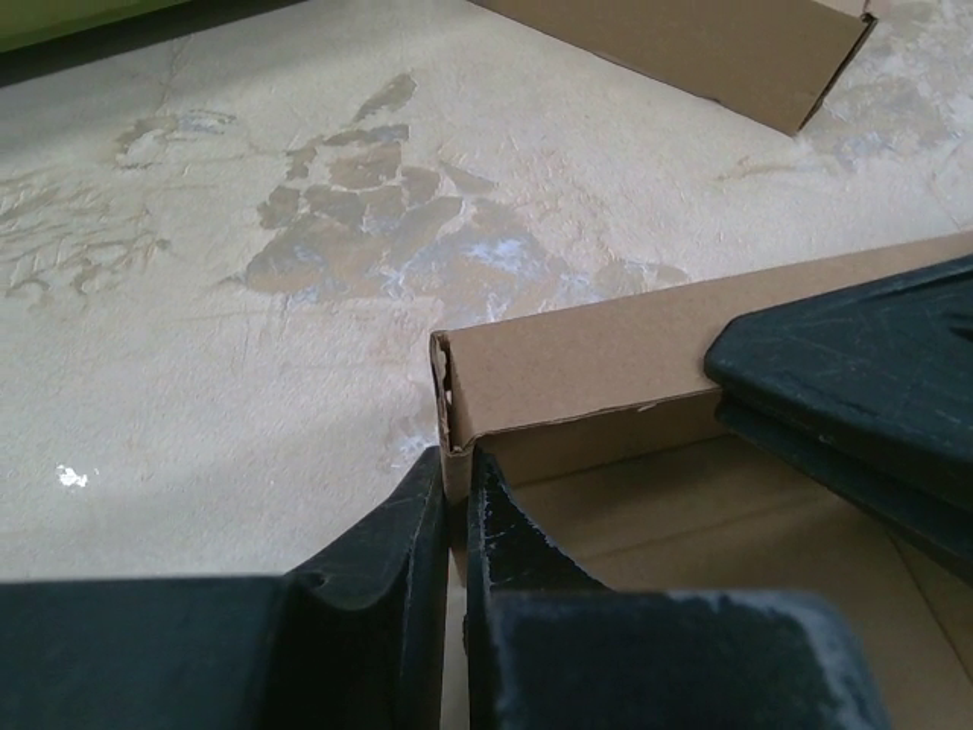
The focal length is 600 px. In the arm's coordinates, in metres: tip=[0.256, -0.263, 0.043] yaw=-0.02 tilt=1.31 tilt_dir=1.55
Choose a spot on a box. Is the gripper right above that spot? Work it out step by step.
Box: at (768, 60)
Spot straight below the gripper: (463, 467)
Error right in the picture ~ 0.115 m
Error up in the picture ~ 0.163 m
Picture right, in the arm's axes = (cos(yaw), sin(yaw)) = (cos(-0.02), sin(-0.02)) = (1.000, -0.020)
Picture up, in the arm's axes = (-sin(yaw), cos(yaw)) = (0.020, 1.000)
Move = error right * picture right + error up * picture up = 0.115 * (1.000, -0.020) + 0.163 * (0.020, 1.000) = (0.118, 0.161) m
Target = tip + move = (0.256, -0.263) + (0.118, 0.161) = (0.374, -0.102) m
Length of the move = sqrt(0.118**2 + 0.161**2) = 0.200 m
Lined up (within 0.02 m)? 0.200 >= 0.02, so no
